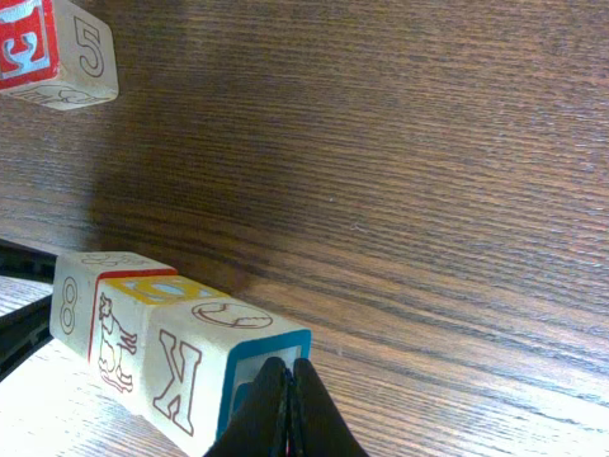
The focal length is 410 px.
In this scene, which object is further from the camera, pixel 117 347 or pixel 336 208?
pixel 336 208

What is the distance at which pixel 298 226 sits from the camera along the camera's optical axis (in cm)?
14.8

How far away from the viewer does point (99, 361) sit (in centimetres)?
11.6

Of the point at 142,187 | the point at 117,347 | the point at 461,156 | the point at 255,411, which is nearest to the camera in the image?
the point at 255,411

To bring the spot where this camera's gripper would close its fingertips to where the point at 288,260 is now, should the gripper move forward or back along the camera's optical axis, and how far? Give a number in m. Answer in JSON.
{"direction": "forward", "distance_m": 0.055}

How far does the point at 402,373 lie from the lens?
5.63 inches

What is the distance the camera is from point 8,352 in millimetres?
127

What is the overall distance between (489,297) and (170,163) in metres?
0.123

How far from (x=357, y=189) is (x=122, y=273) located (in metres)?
0.082

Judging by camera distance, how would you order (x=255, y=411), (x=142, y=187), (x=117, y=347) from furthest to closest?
(x=142, y=187), (x=117, y=347), (x=255, y=411)

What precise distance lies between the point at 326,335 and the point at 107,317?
2.89 inches

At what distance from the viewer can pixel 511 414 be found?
0.136 meters

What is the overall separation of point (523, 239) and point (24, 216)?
19.6 centimetres

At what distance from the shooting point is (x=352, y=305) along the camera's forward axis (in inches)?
5.73

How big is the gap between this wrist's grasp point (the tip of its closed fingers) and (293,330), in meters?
0.013

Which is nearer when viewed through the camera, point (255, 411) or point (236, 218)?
point (255, 411)

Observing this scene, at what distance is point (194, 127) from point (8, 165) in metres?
0.092

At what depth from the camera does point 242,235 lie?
0.501 ft

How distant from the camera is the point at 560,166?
129 mm

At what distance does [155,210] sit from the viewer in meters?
0.160

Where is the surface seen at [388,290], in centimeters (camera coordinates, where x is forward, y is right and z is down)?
(14.2, 2.9, 2.1)

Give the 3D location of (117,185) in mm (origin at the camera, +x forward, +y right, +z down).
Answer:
(163, -76, -17)

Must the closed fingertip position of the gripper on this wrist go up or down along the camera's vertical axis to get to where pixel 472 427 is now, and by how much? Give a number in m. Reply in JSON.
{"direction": "down", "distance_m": 0.032}

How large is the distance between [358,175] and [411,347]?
0.201ft

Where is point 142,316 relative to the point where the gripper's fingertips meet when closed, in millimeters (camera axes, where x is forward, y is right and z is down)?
(11, -37, -12)

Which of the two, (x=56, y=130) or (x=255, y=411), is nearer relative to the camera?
(x=255, y=411)

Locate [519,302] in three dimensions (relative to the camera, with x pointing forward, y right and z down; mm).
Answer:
(134, 68, 24)
